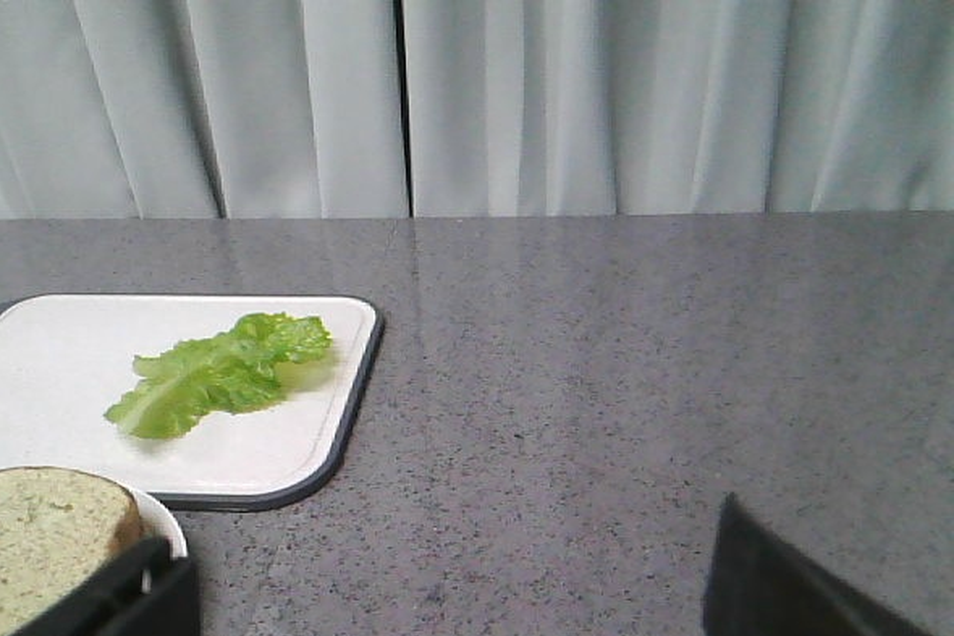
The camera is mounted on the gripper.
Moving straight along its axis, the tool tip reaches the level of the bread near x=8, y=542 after 18.9 centimetres.
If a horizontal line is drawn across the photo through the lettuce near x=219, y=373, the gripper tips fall below it.
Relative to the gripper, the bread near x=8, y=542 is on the left.
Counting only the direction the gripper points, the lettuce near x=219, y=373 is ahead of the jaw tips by 38.9 centimetres.
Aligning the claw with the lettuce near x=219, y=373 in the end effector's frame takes 14.5 centimetres left and 11.4 centimetres down.
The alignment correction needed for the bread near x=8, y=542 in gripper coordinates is 18.1 centimetres left and 11.4 centimetres down.
